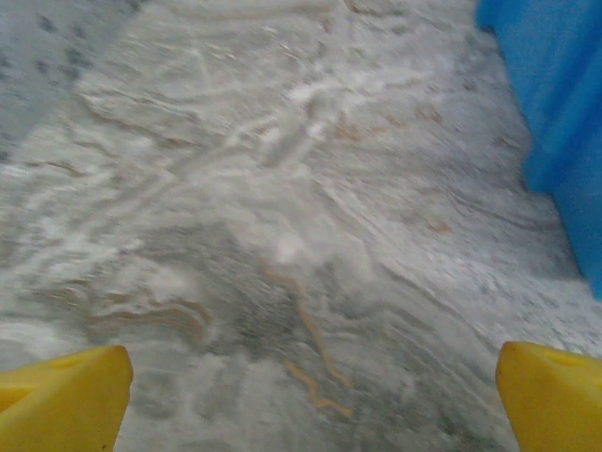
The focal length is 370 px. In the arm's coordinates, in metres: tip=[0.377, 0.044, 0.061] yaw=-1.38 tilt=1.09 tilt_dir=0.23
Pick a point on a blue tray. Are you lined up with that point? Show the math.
Blue tray: pixel (564, 132)
Spot straight below the gripper: (320, 401)
Gap right in the picture ≈ 0.094 m
Gap up in the picture ≈ 0.082 m
Picture right, in the arm's axes = (cos(yaw), sin(yaw)) = (cos(-1.38), sin(-1.38)) = (0.190, -0.982)
Picture up, in the arm's axes = (-sin(yaw), cos(yaw)) = (0.982, 0.190)
Move = gap right × picture right + gap up × picture up = 0.094 × (0.190, -0.982) + 0.082 × (0.982, 0.190) = (0.098, -0.077) m
Target = tip + move = (0.377, 0.044) + (0.098, -0.077) = (0.475, -0.033) m
Distance to move = √(0.098² + (-0.077)²) = 0.125 m
Lined up (within 0.02 m)? 0.125 ≥ 0.02, so no
